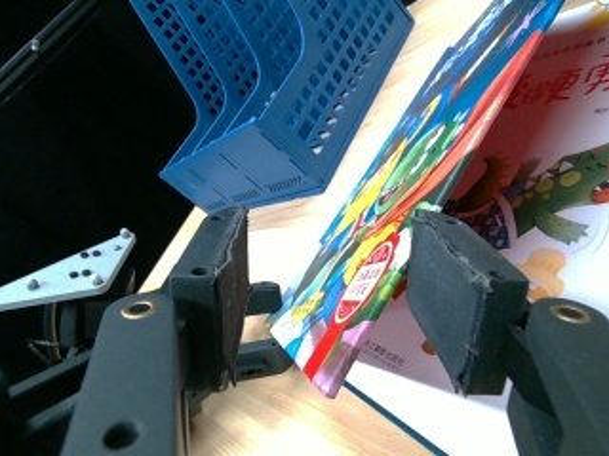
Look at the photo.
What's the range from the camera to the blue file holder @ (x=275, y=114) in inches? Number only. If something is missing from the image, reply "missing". 14.3
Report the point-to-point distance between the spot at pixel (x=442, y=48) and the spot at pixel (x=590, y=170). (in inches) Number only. 9.6
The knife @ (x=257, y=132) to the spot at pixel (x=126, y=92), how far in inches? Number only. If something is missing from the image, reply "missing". missing
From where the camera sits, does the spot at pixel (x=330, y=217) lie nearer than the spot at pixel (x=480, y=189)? no
